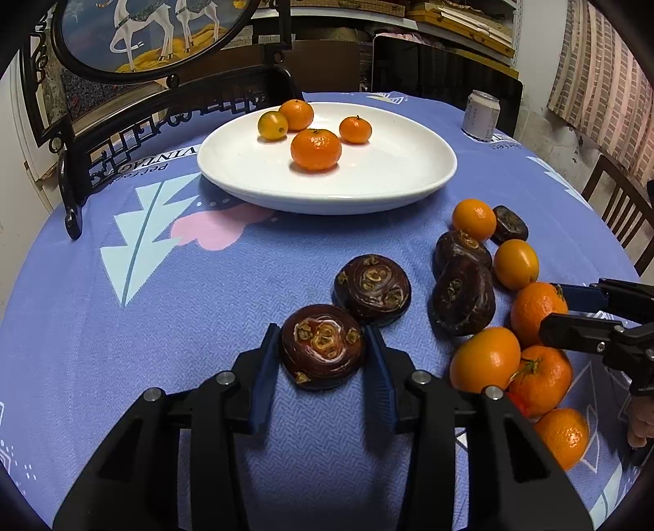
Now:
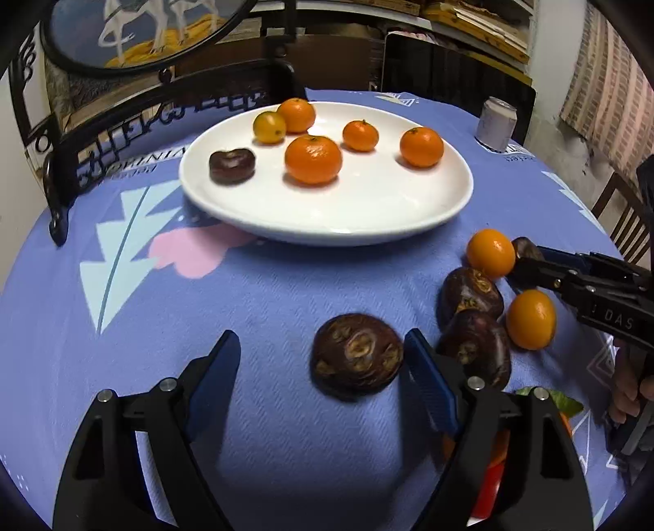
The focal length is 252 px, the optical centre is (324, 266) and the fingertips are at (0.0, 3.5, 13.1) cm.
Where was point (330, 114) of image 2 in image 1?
[326, 113]
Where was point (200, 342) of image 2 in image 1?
[228, 298]
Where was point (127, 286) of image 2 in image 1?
[151, 261]
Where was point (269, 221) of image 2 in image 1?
[283, 193]
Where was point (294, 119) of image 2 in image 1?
[294, 118]
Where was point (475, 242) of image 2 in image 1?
[459, 209]
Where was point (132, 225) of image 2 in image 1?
[150, 213]
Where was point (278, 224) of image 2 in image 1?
[291, 194]
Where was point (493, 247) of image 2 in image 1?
[476, 213]
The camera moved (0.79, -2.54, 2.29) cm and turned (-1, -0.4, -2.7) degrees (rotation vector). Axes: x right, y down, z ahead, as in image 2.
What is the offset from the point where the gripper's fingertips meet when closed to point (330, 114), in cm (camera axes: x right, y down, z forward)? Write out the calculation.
Match in image 1: (326, 113)
Lens distortion: too large to triangulate
Depth ≈ 27.5 cm
Right of the camera ≈ 0.8 cm
Down from the camera ≈ -19.2 cm
Offset = (right, down, depth) − fingertips = (0.8, -19.2, 27.5) − (0.0, 3.5, 13.1) = (0.8, -22.7, 14.4) cm
Would the fingertips close on that exact spot? no
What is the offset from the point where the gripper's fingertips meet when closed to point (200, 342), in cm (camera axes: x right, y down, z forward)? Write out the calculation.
Match in image 1: (228, 298)
Lens distortion: too large to triangulate
Depth ≈ 11.8 cm
Right of the camera ≈ -6.6 cm
Down from the camera ≈ 4.0 cm
Offset = (right, down, depth) − fingertips = (-6.6, 4.0, 11.8) − (0.0, 3.5, 13.1) = (-6.6, 0.5, -1.3) cm
Would the fingertips close on that exact spot? no
